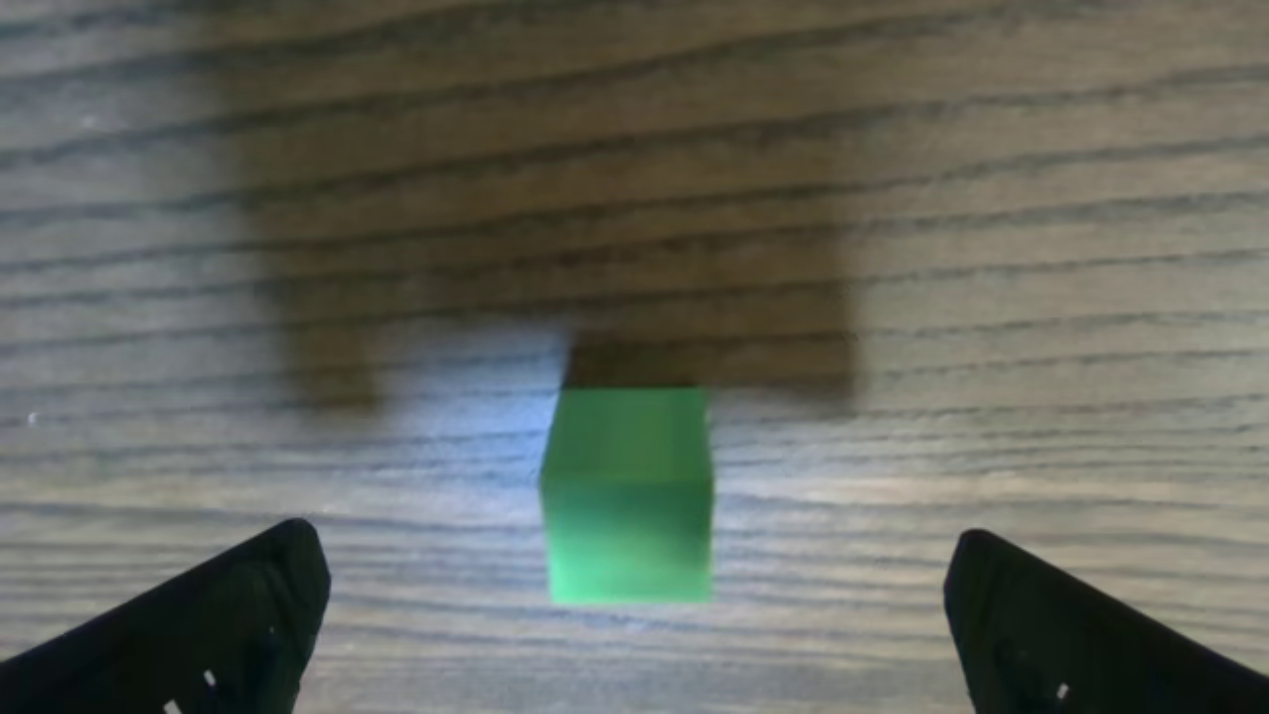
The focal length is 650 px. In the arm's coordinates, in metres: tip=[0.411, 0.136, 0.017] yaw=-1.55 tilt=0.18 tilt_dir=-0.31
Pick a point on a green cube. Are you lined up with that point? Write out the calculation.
Green cube: pixel (629, 496)
Spot straight below the gripper: (638, 543)
Gap right in the picture ≈ -0.001 m
Gap up in the picture ≈ 0.009 m
Picture right, in the arm's axes = (cos(yaw), sin(yaw)) = (cos(-1.55), sin(-1.55)) = (0.021, -1.000)
Picture up, in the arm's axes = (-sin(yaw), cos(yaw)) = (1.000, 0.021)
Move = gap right × picture right + gap up × picture up = -0.001 × (0.021, -1.000) + 0.009 × (1.000, 0.021) = (0.009, 0.001) m
Goal = tip + move = (0.411, 0.136) + (0.009, 0.001) = (0.420, 0.137) m
Length of the move = √(0.009² + 0.001²) = 0.009 m
Lined up (within 0.02 m)? 0.009 < 0.02, so yes
